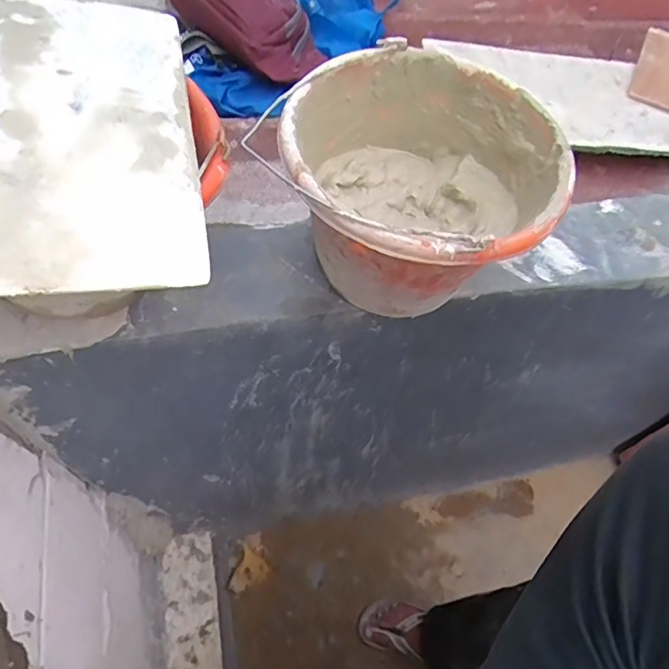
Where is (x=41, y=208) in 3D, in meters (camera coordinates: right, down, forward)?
(-0.163, -0.070, 0.298)

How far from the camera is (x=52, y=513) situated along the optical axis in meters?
0.619

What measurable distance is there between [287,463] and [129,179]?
684mm

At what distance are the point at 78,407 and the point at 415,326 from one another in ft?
1.219

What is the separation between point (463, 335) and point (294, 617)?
0.922 m

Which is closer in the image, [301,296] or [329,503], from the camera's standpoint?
[301,296]

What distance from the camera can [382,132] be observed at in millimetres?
542

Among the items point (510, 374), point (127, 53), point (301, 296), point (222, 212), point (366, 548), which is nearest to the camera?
point (127, 53)

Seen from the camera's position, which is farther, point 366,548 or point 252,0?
point 366,548

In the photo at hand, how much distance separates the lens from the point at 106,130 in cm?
36.2

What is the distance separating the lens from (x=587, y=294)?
59.8cm

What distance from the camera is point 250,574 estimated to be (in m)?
1.274

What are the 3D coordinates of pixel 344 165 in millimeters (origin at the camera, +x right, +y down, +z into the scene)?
(10, -166, 527)

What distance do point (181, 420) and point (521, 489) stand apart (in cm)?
101.8

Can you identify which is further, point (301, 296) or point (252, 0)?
point (252, 0)

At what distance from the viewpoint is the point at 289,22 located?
709 mm

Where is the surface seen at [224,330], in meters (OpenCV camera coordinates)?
(-0.106, -0.004, 0.520)

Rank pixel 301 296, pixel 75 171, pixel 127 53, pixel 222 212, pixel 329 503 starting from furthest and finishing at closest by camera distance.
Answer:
1. pixel 329 503
2. pixel 222 212
3. pixel 301 296
4. pixel 127 53
5. pixel 75 171

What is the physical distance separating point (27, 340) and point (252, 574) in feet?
3.218

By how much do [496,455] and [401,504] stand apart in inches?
12.15

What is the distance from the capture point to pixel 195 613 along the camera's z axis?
1080 mm

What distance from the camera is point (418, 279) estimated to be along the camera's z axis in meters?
0.439

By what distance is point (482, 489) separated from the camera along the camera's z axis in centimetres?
139.4
